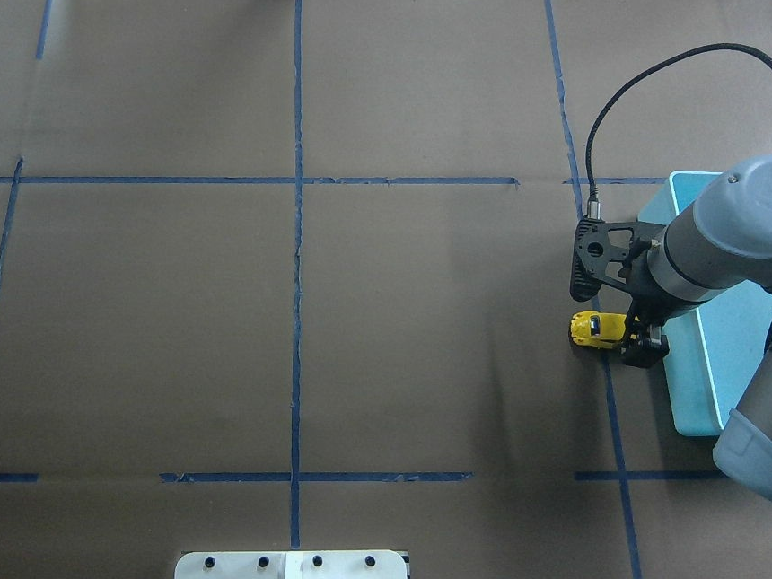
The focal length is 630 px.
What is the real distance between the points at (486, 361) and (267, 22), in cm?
61.1
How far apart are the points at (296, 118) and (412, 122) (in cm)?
17.2
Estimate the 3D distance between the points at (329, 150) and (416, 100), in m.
0.16
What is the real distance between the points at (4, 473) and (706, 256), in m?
0.78
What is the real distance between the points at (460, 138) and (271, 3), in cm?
38.1
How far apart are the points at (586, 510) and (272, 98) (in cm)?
69.2
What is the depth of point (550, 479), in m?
0.76
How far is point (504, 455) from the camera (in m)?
0.77
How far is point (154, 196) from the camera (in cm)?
89.1
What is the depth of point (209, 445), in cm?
76.7
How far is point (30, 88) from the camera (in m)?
0.95
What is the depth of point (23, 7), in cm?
99.9
